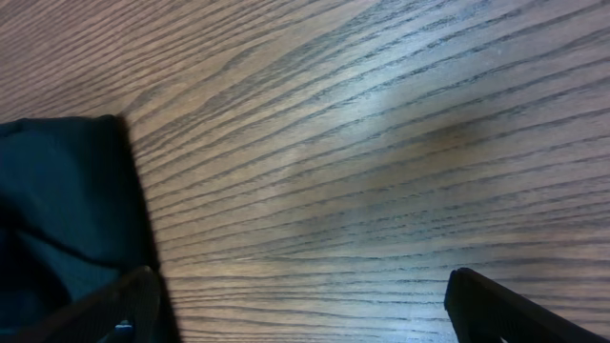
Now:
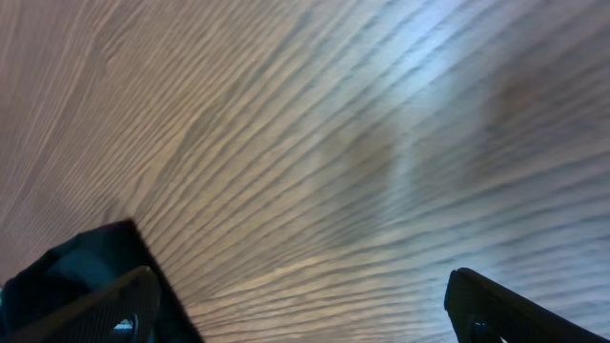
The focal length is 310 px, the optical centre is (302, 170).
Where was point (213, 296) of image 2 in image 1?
[290, 256]
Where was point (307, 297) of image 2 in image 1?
hidden
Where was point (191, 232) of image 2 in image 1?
[301, 154]
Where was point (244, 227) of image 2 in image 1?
[411, 166]
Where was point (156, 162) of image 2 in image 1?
[291, 35]
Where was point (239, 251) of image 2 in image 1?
[381, 199]
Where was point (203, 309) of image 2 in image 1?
[261, 270]
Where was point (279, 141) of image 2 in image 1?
[558, 52]
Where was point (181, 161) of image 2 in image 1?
[342, 44]
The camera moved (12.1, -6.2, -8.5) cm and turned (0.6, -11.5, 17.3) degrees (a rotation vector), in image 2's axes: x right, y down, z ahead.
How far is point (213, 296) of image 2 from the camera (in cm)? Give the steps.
Same point in image 1: (290, 256)
Lens distortion: small
With the camera's turn undone = (290, 256) rotated by (-0.6, 11.5, -17.3) degrees = (379, 251)
Shift in x = 379 - 213 = 166 px
Pixels from centre = 379 - 302 = 77 px
Depth = (focal length * move right - pixels from centre * move ahead) / shift = (310 * 12.1 - 77 * (-8.5)) / 166 = (3751 - (-654.5)) / 166 = 4405.5 / 166 = 26.5 cm
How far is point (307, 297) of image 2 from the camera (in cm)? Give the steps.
Same point in image 1: hidden, so can't triangulate
Depth ~ 21.7 cm
